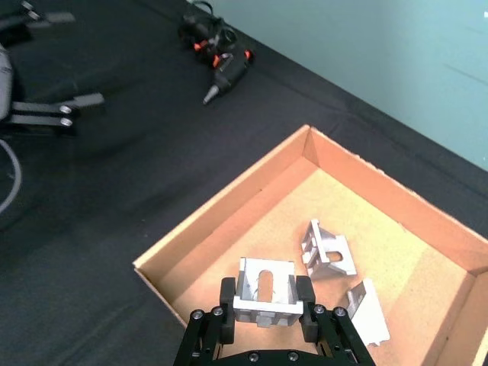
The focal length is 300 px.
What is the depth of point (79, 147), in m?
0.308
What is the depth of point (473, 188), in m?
0.305
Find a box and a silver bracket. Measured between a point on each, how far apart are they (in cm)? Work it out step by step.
Box: pixel (424, 261), depth ≈ 25.7 cm
Silver bracket: pixel (319, 243), depth ≈ 21.4 cm
Offset in the image plane ≈ 10.5 cm
Depth offset = 25.7 - 21.4 = 4.3 cm
Straight-line distance = √(offset in the image plane² + depth offset²) = √(10.5² + 4.3²) = 11.3 cm
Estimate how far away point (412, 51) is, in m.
0.552
